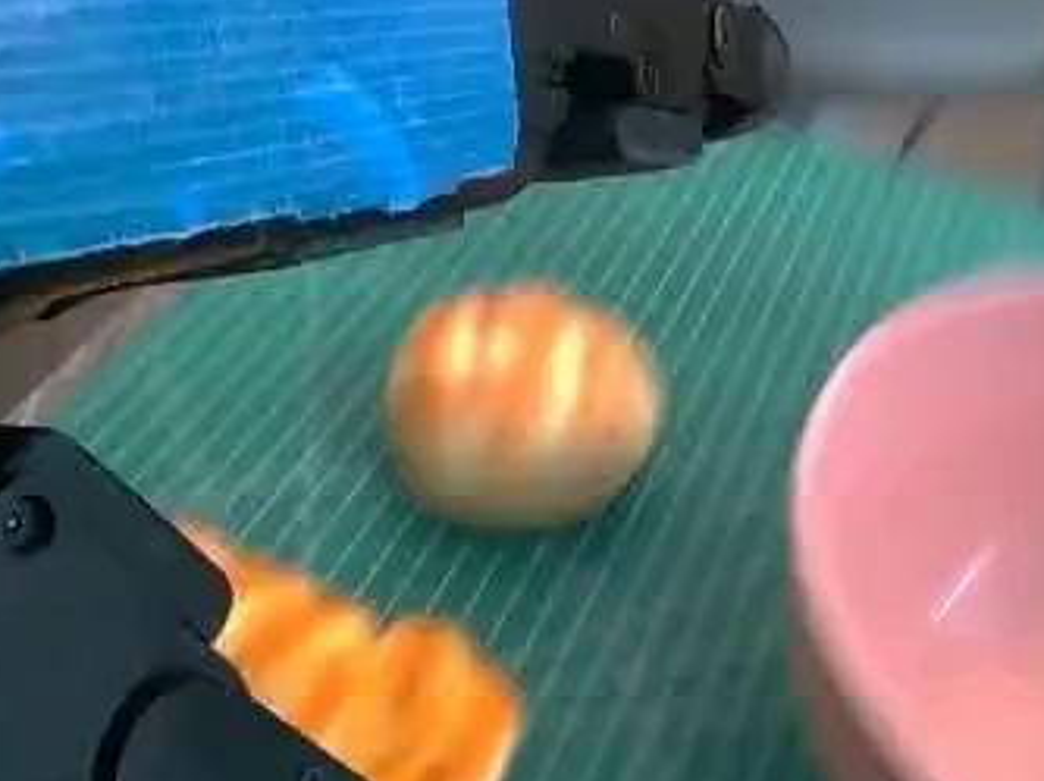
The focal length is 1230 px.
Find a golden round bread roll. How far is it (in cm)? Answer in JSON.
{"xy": [522, 387], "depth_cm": 32.9}
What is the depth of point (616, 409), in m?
0.335
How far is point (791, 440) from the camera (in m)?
0.377
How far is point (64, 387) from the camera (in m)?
0.372
